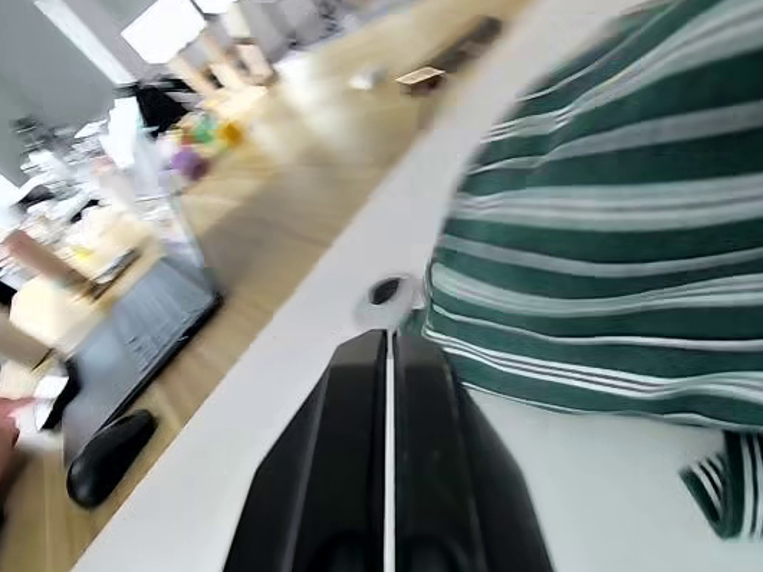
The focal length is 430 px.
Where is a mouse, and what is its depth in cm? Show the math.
Location: (108, 456)
Endpoints: (91, 439), (127, 470)
Apparent size = √((127 − 91)² + (470 − 439)²) = 48 px
Real size ≈ 4.8 cm
Depth = focal length × real size ÷ apparent size = 430 × 4.8 ÷ 48 = 43.0 cm
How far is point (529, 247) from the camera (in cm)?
15.6
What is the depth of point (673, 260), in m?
0.12
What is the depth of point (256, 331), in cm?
43.5
